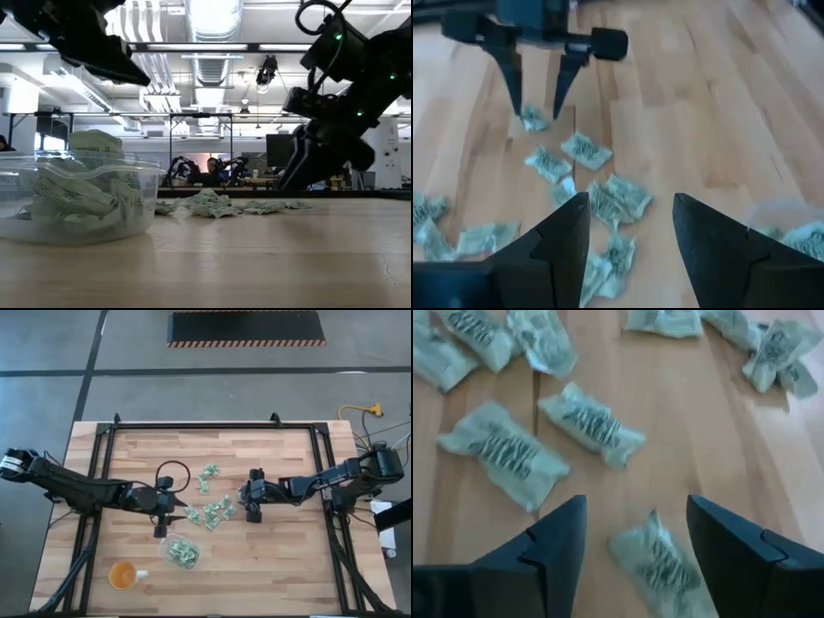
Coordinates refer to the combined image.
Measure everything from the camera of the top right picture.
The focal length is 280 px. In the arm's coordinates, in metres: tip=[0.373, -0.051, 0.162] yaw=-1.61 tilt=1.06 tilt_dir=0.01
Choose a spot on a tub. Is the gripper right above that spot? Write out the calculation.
Tub: pixel (797, 235)
Going straight down, the gripper lands at: (635, 301)
Error right in the image ≈ 0.124 m
Error up in the image ≈ 0.033 m
Image right, in the arm's axes = (cos(yaw), sin(yaw)) = (cos(-1.61), sin(-1.61)) = (-0.039, -0.999)
Image up, in the arm's axes = (-sin(yaw), cos(yaw)) = (0.999, -0.039)
Move = error right × image right + error up × image up = 0.124 × (-0.039, -0.999) + 0.033 × (0.999, -0.039) = (0.028, -0.125) m
Goal = tip + move = (0.373, -0.051) + (0.028, -0.125) = (0.401, -0.176) m
Length of the move = √(0.028² + (-0.125)²) = 0.128 m
Lined up (within 0.02 m)? 0.128 ≥ 0.02, so no
